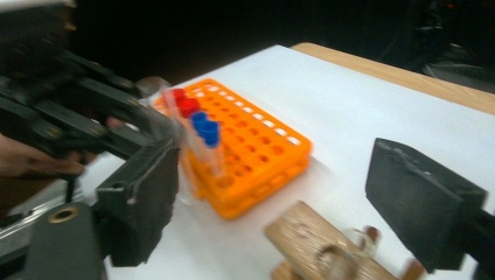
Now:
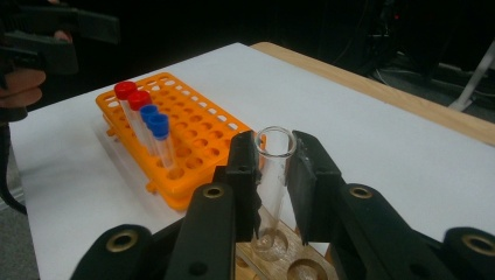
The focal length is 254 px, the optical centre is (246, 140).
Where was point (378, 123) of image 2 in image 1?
[443, 124]
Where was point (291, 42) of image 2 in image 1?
[330, 41]
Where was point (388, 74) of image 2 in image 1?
[441, 69]
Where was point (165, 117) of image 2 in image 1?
[215, 124]
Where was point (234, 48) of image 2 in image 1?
[274, 51]
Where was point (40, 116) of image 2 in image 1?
hidden
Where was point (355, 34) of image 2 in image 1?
[402, 28]
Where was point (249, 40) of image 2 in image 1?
[287, 41]
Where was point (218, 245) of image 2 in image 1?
on the gripper
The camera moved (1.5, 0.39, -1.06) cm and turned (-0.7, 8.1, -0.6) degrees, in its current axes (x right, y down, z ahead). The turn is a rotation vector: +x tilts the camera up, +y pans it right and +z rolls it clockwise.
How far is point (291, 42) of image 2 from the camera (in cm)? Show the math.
In image 1: (330, 41)
Lens distortion: small
With the camera's turn undone = (330, 41) rotated by (0.7, -8.1, 0.6) degrees = (293, 42)
Parallax in x = 293 - 291 = 2 px, too small to triangulate
Depth: about 162.8 cm
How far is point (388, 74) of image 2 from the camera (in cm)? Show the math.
In image 1: (441, 69)
Lens distortion: small
With the camera's turn undone = (441, 69) rotated by (0.7, -8.1, 0.6) degrees = (390, 74)
Parallax in x = 390 - 388 = 2 px, too small to triangulate
Depth: about 178.6 cm
